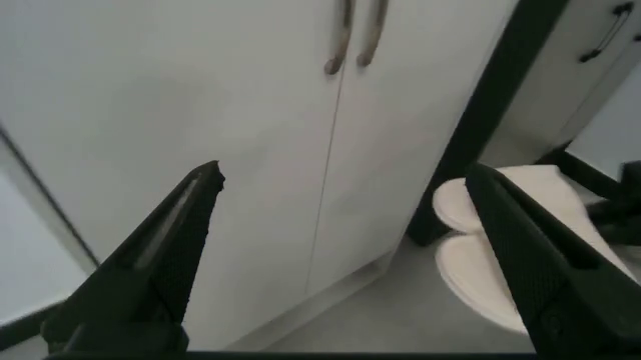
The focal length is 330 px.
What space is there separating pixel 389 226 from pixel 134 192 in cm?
42.1

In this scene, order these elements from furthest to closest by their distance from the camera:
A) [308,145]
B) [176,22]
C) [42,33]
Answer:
[308,145] > [176,22] > [42,33]

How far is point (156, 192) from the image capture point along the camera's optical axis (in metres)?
0.25

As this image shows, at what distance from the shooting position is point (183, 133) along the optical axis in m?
0.24

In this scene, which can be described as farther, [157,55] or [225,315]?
[225,315]

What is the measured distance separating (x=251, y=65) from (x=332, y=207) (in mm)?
214

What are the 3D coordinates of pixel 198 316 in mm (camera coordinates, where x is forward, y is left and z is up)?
(355, 129, -146)

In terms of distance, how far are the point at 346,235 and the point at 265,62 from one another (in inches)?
11.47

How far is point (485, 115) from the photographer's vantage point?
57.6 centimetres

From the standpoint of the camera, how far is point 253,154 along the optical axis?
0.957 feet

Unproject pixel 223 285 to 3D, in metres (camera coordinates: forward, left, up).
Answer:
(0.356, 0.102, -0.112)

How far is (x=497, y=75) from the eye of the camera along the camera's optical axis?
53.3 cm

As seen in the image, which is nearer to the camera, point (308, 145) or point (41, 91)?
point (41, 91)

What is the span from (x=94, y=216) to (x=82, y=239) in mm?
20

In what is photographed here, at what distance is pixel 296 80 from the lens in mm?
282

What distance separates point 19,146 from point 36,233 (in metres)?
0.06

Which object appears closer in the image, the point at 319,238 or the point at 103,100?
the point at 103,100

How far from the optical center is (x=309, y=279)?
48.4 centimetres

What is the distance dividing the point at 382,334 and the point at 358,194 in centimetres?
48.5

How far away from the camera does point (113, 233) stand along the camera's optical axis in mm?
240

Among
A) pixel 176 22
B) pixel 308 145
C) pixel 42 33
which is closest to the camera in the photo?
pixel 42 33

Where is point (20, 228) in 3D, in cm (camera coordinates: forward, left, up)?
(20.0, 18.4, -2.8)

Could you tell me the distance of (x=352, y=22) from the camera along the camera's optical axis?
286mm
